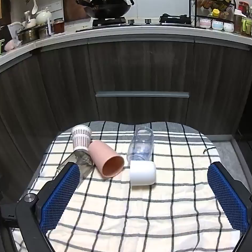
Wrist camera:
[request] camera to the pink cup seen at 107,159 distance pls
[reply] about 40.8 centimeters
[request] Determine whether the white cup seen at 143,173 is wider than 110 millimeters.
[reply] no
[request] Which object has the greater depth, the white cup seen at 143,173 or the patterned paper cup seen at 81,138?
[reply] the patterned paper cup
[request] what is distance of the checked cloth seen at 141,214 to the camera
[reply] about 34.9 centimeters
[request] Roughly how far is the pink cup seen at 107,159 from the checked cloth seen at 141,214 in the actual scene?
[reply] about 16.6 centimeters
